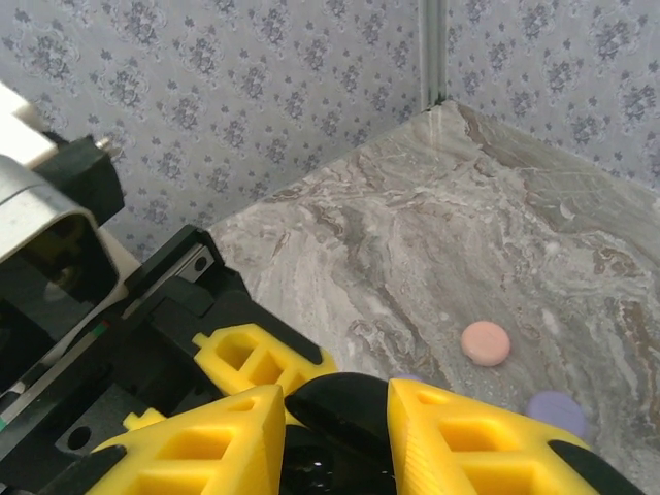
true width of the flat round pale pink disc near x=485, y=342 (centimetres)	4.8
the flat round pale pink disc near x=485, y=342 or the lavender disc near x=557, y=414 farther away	flat round pale pink disc
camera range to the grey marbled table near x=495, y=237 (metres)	0.539
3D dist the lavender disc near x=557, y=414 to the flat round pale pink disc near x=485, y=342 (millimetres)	90
